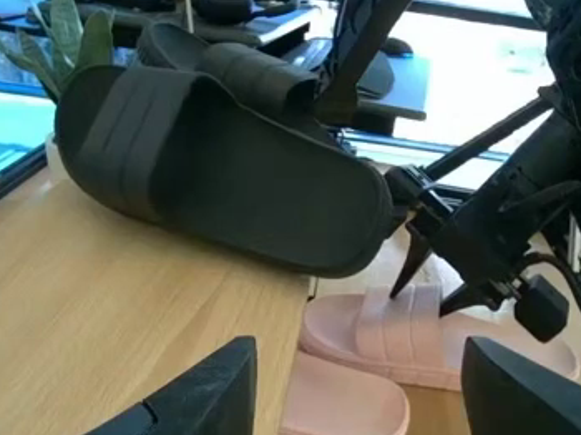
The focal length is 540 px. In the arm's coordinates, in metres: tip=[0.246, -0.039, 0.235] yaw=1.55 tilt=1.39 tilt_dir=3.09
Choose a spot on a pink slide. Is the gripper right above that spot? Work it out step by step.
Pink slide: pixel (346, 405)
Going straight down, the gripper lands: below the picture
Gap right in the picture: about 0.055 m
Gap up in the picture: about 0.227 m
Picture right, in the arm's axes = (cos(yaw), sin(yaw)) = (cos(1.55), sin(1.55)) = (0.021, 1.000)
Picture up, in the arm's axes = (-sin(yaw), cos(yaw)) = (-1.000, 0.021)
Move = gap right * picture right + gap up * picture up = 0.055 * (0.021, 1.000) + 0.227 * (-1.000, 0.021) = (-0.226, 0.060) m
Goal = tip + move = (0.246, -0.039) + (-0.226, 0.060) = (0.020, 0.021) m
Distance to move = sqrt((-0.226)^2 + 0.060^2) = 0.234 m
Lined up (within 0.02 m)? 0.234 >= 0.02, so no
